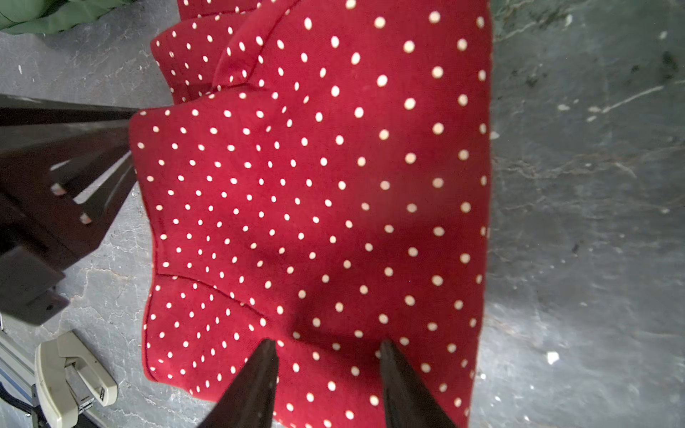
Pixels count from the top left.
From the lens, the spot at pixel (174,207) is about 142 mm away.
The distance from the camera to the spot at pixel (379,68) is 90 mm.
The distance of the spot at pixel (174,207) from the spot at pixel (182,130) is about 43 mm.
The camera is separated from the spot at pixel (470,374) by 96 mm.
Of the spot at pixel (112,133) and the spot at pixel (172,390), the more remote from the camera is the spot at pixel (172,390).
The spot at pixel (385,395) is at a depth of 90 mm.
